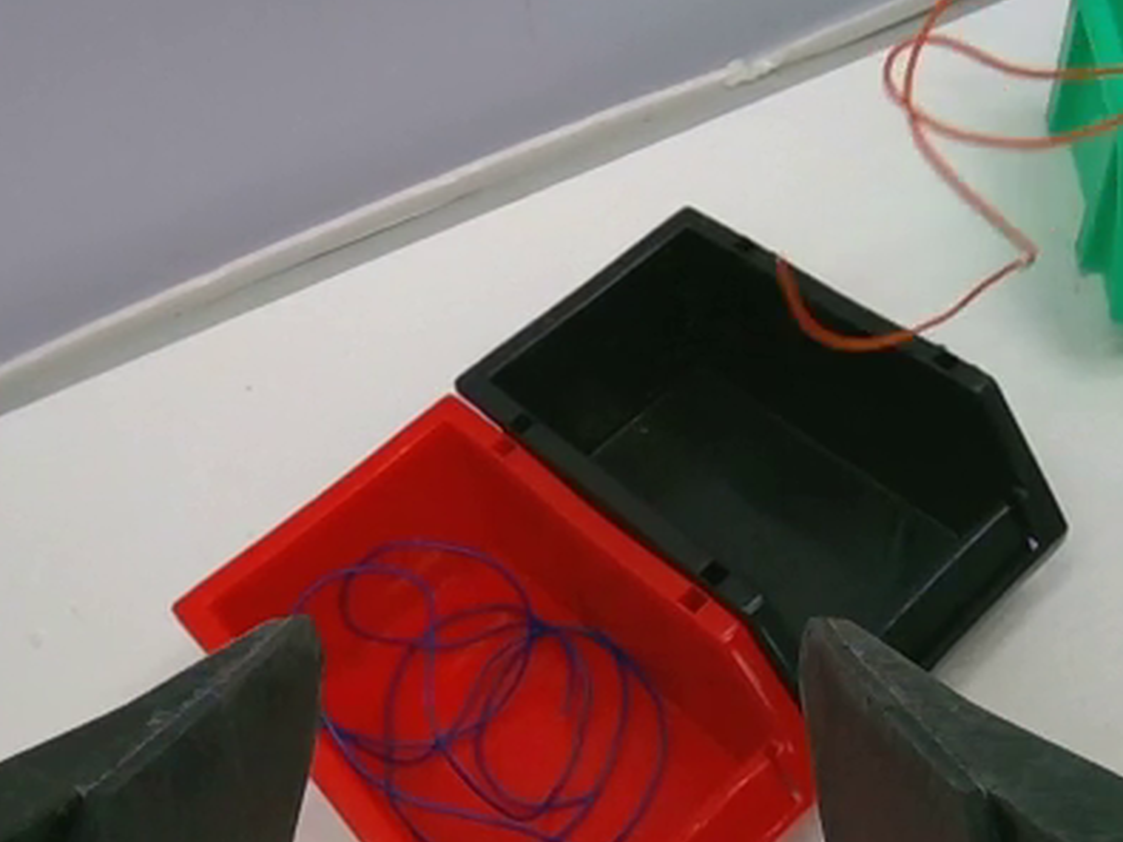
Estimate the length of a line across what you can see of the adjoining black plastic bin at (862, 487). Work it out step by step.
True span ≈ 17.8 cm
Edges: (599, 276), (982, 611)
Apparent span = √((982 − 599)² + (611 − 276)²) = 509 px
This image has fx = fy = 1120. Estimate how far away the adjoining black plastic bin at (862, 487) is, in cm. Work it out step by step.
Distance from the camera = focal length × true span / apparent span = 1120 × 17.8 / 509 = 39.2 cm
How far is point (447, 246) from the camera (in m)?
0.550
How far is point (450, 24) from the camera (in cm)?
52.9
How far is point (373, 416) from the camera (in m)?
0.496
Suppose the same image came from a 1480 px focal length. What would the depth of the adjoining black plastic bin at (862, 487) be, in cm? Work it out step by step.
Distance from the camera = focal length × true span / apparent span = 1480 × 17.8 / 509 = 51.8 cm
